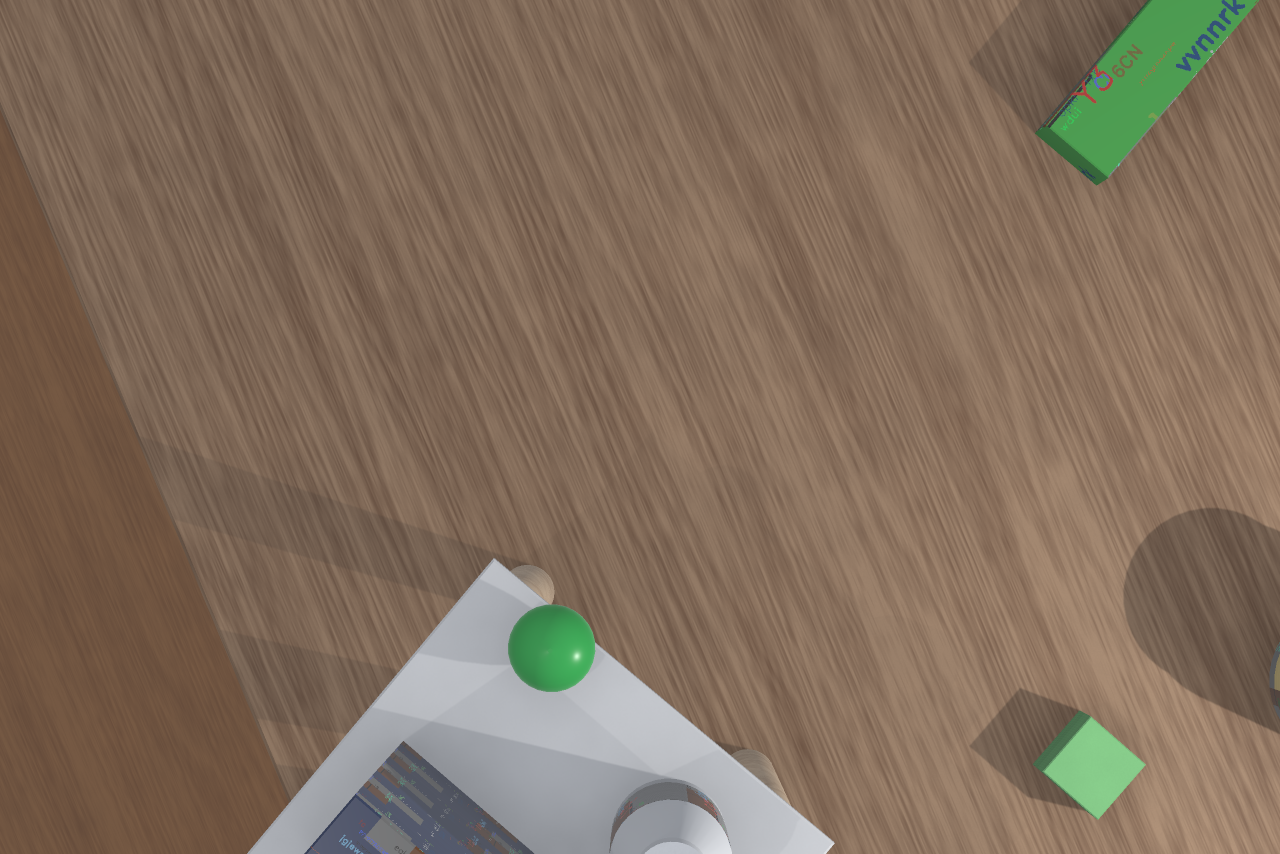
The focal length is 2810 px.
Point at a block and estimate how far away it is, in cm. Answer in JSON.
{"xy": [1089, 764], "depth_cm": 147.8}
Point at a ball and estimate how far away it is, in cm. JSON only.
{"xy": [551, 648], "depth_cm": 118.8}
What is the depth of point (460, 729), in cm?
122.5
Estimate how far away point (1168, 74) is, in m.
1.483
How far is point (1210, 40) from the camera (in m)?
1.483
